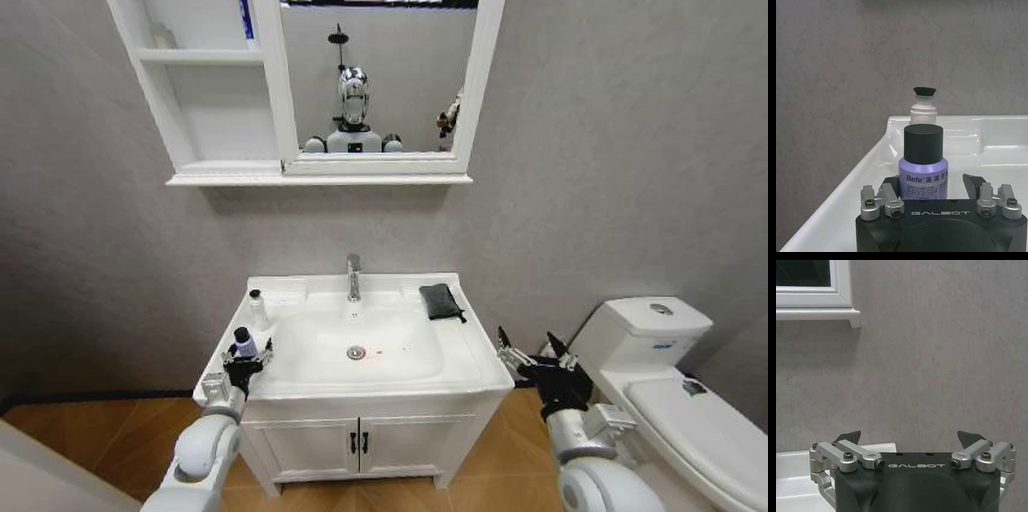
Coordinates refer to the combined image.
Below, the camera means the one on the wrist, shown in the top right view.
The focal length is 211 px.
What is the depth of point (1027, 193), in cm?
39.6
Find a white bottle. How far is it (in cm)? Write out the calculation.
Pixel: (924, 111)
Opposite edges: (911, 105), (933, 105)
Size in pixels = 933 - 911 = 22 px
True size: about 3.1 cm
Distance from the camera = focal length * true size / size in pixels = 211 * 3.1 / 22 = 29.7 cm
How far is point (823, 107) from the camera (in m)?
0.529
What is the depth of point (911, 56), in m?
0.479
